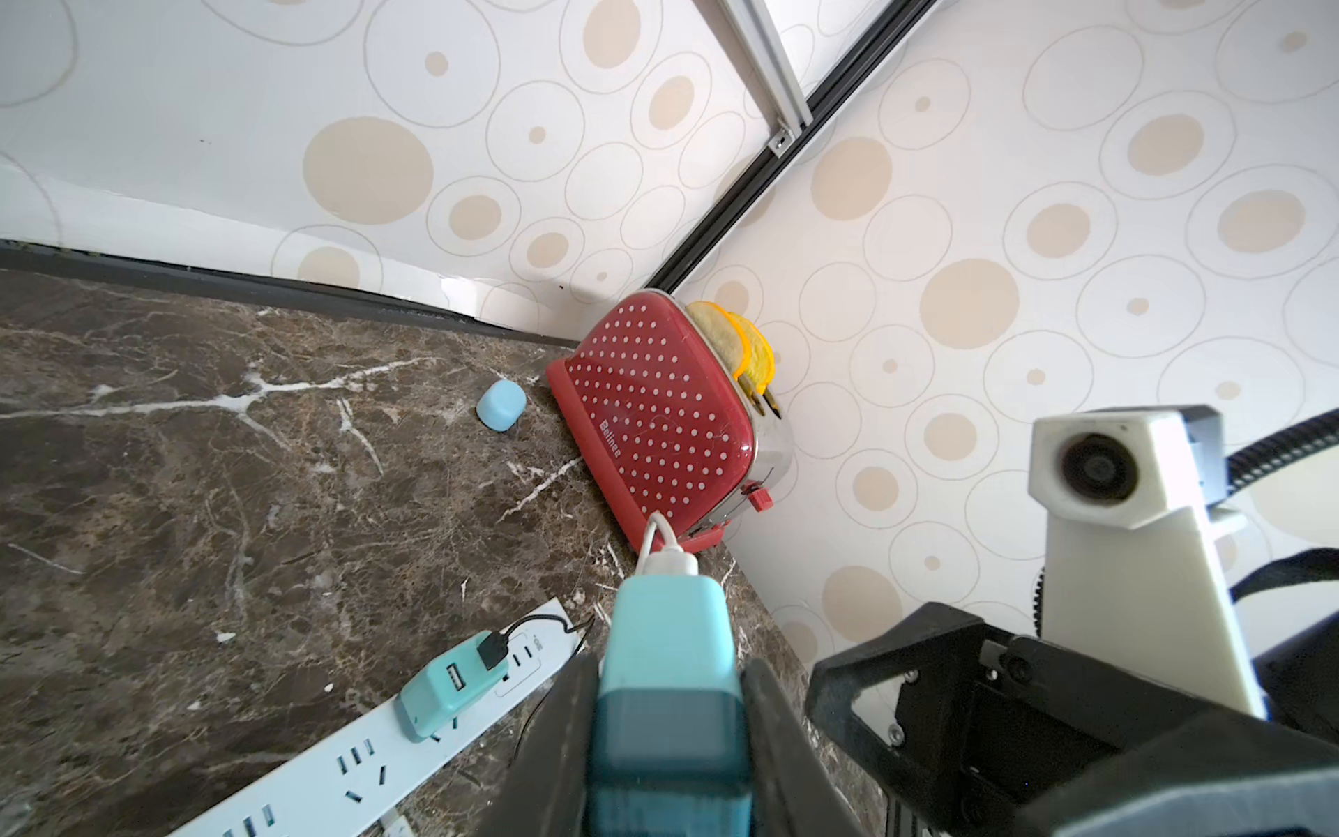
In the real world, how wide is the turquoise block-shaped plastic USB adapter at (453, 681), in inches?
Approximately 1.1 in.
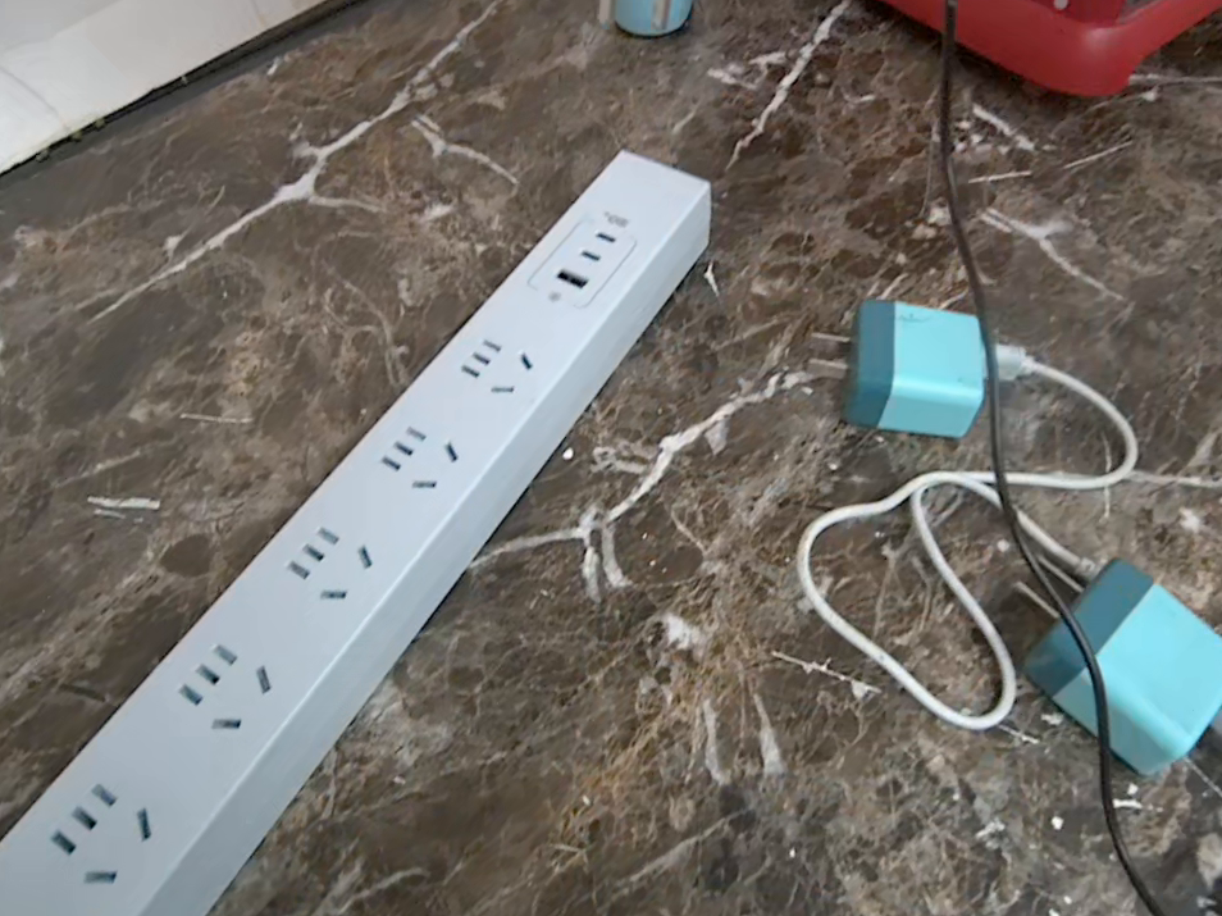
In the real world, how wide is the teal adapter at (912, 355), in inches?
Approximately 1.9 in.
